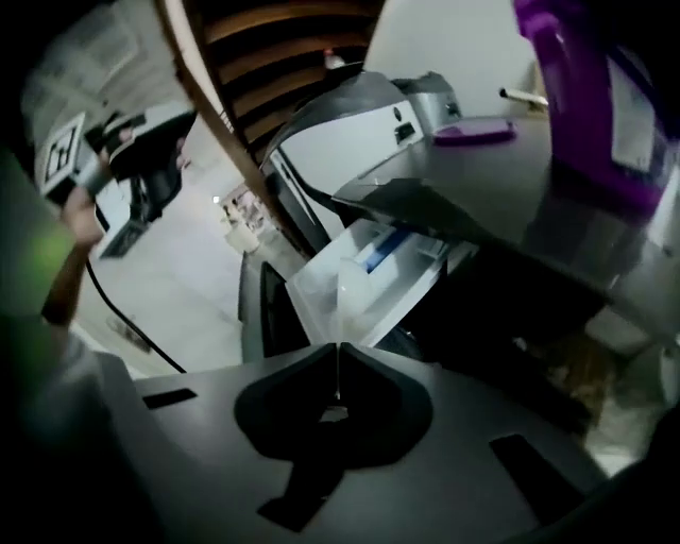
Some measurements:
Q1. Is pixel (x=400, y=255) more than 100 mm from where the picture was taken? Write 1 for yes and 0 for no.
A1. 1

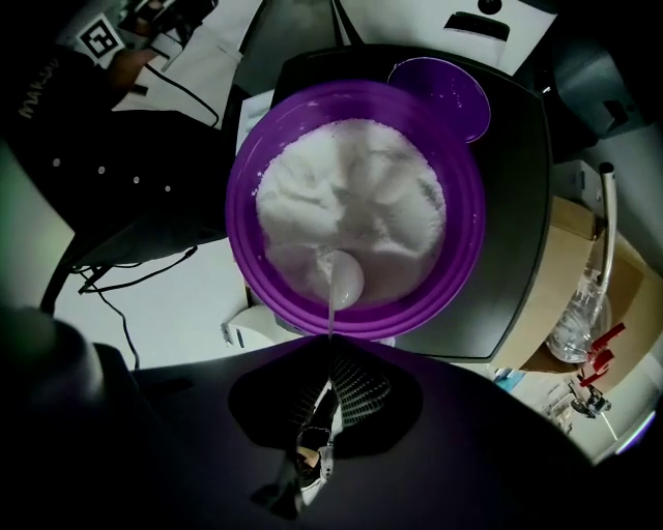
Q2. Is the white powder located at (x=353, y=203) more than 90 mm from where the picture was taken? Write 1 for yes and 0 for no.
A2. 1

